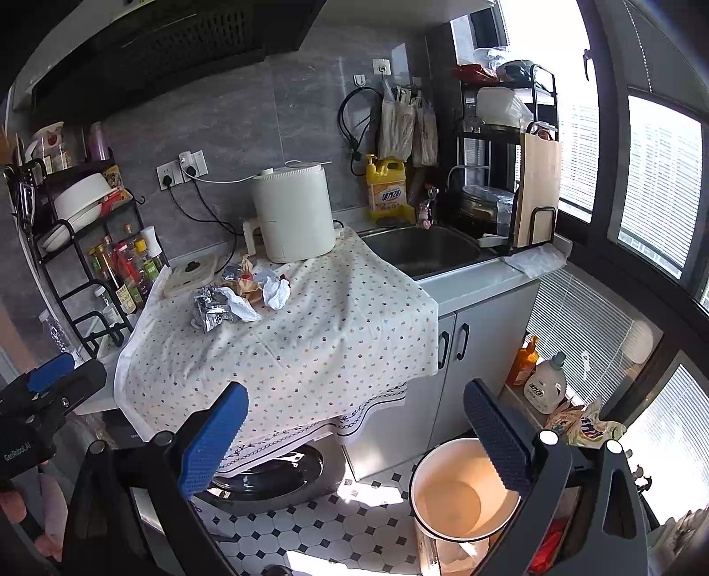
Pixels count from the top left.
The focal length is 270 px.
1. Could you estimate how far the foil at pixel (211, 310) is from the camera (inches)? Round it. Answer in JSON.
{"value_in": 20}
2. the depth at the surface at (389, 316) (inches)? Round it. Answer in JSON.
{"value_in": 20}
3. Which of the bin at pixel (461, 492) and the surface at (146, 200) is at the greater distance from the camera? Answer in JSON.
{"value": "surface at (146, 200)"}
4. Out of the surface at (181, 378) and the surface at (240, 199), which one is the farther away? Answer in JSON.
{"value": "surface at (240, 199)"}
5. Please report the distance between the lens and the surface at (208, 265). Give it in inches. Round it. Answer in JSON.
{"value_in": 31}
6. From the camera, how far is the surface at (506, 348) (inches)? Round it. Answer in JSON.
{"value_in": 30}
